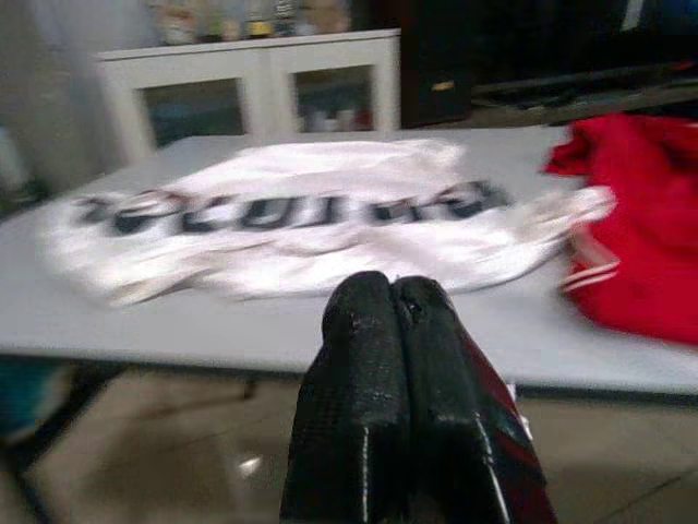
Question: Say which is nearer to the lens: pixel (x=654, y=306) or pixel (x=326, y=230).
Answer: pixel (x=654, y=306)

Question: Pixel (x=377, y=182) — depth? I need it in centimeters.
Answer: about 59.3 centimeters

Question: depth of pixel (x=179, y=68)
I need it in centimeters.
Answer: about 104.3 centimeters

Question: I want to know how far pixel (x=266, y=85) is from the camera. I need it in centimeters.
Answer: about 113.5 centimeters

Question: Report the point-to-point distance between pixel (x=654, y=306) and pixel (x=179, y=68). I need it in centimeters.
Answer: about 108.5 centimeters

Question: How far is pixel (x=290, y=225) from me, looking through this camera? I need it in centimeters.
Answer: about 46.4 centimeters

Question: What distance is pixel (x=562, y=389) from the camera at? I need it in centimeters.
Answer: about 25.8 centimeters

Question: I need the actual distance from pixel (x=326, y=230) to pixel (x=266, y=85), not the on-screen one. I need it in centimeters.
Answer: about 82.8 centimeters

